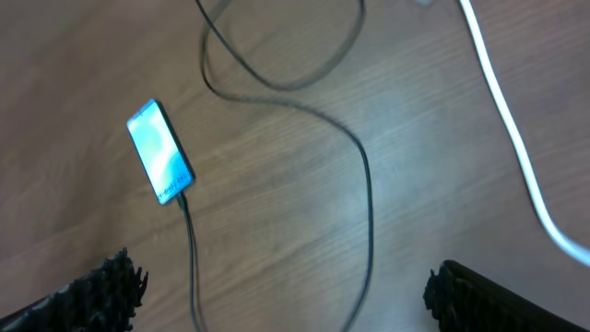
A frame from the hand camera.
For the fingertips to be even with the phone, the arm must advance 0.35 m.
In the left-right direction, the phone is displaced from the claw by 0.20 m left.
